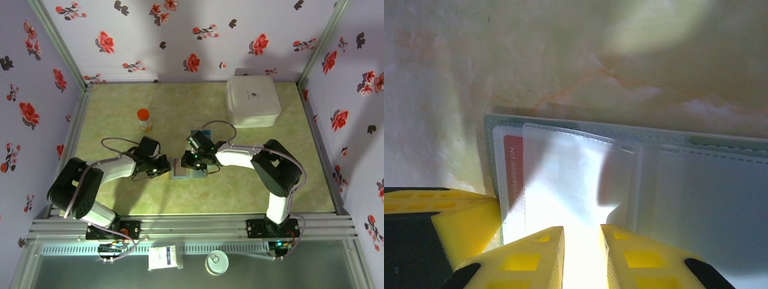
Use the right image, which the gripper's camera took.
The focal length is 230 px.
1. Is 10cm more than the distance from the fingertips to the red-orange credit card near x=512, y=163? Write 1 for yes and 0 for no.
1
